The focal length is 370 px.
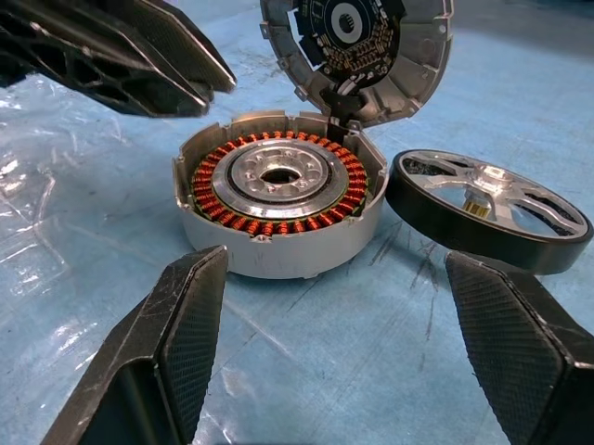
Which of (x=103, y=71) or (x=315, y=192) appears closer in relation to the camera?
(x=103, y=71)

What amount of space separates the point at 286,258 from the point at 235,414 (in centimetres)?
5.5

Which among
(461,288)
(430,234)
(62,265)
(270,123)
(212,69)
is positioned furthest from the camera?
(270,123)

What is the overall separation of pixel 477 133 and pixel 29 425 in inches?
10.83

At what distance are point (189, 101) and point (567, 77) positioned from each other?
0.338 meters

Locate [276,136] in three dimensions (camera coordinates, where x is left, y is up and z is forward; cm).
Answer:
(1.0, 4.7, 19.3)

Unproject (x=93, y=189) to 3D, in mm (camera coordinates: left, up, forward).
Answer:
(113, 20, 204)

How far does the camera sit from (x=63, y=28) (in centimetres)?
10.8

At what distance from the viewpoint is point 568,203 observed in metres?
0.162

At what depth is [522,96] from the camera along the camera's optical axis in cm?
28.3

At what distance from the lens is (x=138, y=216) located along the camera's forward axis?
0.187 meters

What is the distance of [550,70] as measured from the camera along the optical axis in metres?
0.320

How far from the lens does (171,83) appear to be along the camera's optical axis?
11.4cm

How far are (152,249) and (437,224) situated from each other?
0.125 meters

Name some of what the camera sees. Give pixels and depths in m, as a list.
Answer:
- lid (356,46): 0.158 m
- rotor (488,208): 0.151 m
- housing (278,208): 0.149 m

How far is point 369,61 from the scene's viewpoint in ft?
0.522

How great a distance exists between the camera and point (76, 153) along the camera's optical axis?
9.07 inches
